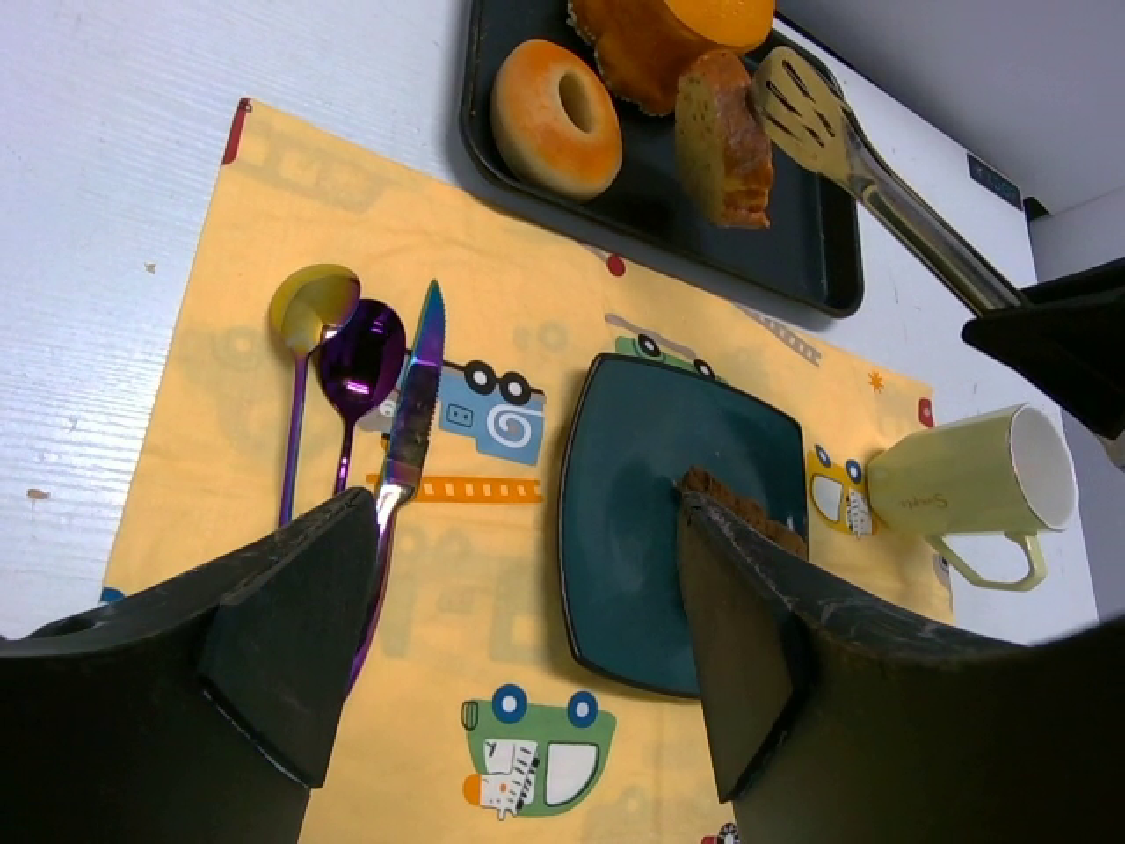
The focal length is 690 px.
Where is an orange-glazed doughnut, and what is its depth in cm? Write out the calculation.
Pixel: (556, 130)
Edges: (492, 93), (621, 144)
Span in pixels = sqrt((621 - 492)**2 + (144 - 93)**2) = 139 px
Physical span ~ 8.2 cm
Distance = focal length * physical span / span in pixels = 690 * 8.2 / 139 = 40.7 cm
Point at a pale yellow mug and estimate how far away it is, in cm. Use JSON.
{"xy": [994, 473], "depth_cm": 42.5}
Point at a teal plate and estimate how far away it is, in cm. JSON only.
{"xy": [651, 421], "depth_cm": 39.8}
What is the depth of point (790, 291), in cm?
48.8
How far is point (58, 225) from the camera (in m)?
0.281
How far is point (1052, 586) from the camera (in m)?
0.624
